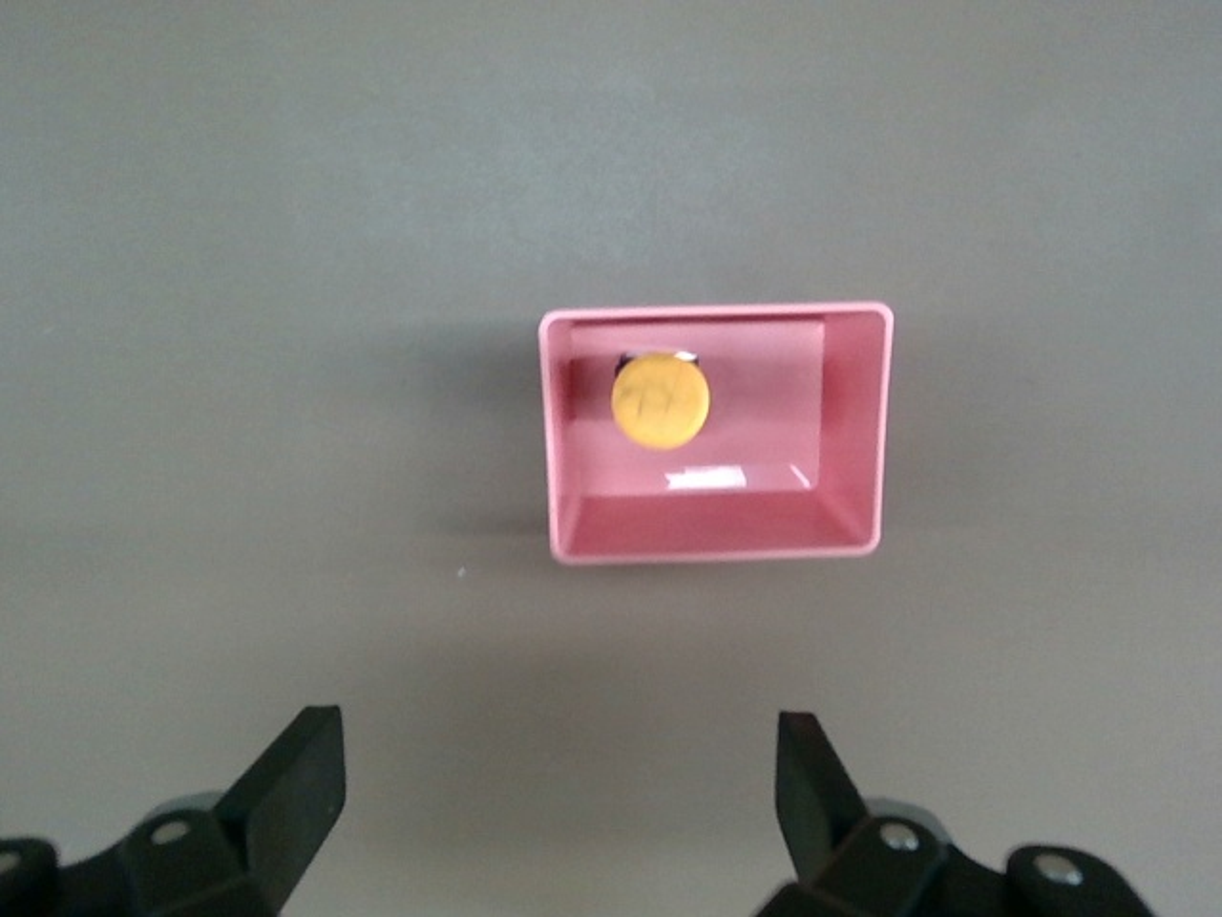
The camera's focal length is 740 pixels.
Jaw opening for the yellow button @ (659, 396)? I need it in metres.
0.039 metres

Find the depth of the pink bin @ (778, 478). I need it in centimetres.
38.8 centimetres

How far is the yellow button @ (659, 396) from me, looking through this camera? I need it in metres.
0.295 metres

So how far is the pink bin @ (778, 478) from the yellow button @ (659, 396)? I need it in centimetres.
12.0 centimetres

